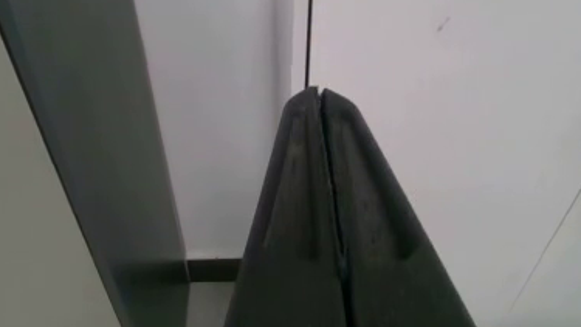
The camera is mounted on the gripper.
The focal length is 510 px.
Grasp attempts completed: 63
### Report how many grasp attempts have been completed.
63 grasp attempts

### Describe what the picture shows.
A closed two-fingered gripper points toward pale flat panels, with a grey strip running down the left side.

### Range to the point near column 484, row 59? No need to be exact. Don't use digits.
Fourteen inches.

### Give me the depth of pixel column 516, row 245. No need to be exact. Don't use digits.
Nineteen inches.

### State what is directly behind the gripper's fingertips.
A pale, flat surface is behind the gripper's fingertips.

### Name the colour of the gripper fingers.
Black or very dark grey

